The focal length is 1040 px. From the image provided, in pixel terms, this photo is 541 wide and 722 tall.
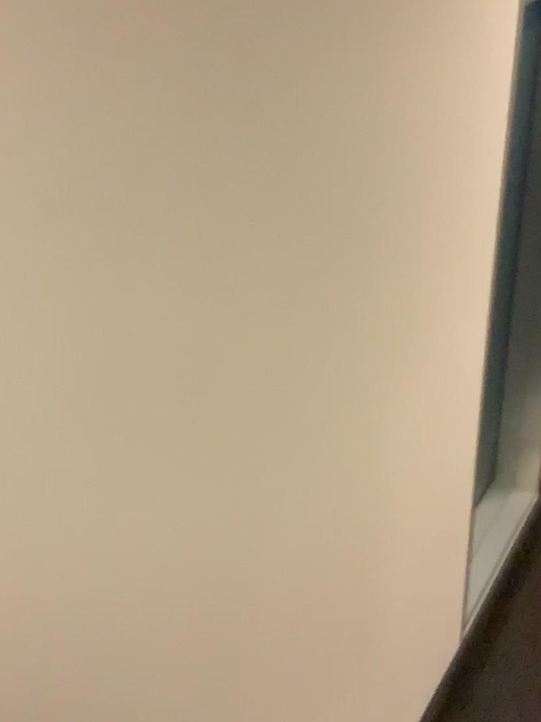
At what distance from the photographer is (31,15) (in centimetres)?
53

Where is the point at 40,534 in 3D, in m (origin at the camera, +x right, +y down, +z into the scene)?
(-0.14, 0.11, 0.65)

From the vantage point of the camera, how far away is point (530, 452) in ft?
6.73

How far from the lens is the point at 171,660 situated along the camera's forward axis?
33.1 inches

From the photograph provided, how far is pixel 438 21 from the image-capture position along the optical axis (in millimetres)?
1047

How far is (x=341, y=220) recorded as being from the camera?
94 centimetres

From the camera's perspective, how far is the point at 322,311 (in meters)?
0.95

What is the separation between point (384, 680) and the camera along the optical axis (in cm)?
141

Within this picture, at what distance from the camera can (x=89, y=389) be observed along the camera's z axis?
0.65m

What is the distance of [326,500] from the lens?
1.07 m

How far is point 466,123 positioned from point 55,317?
0.74 meters

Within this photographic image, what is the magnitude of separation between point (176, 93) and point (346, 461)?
0.53 metres

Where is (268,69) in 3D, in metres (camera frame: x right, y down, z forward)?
(0.00, -0.21, 0.76)

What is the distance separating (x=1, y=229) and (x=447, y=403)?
95 centimetres

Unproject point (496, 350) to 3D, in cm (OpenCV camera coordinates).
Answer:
(38, -2, 176)

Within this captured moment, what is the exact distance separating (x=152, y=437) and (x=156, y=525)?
3.0 inches
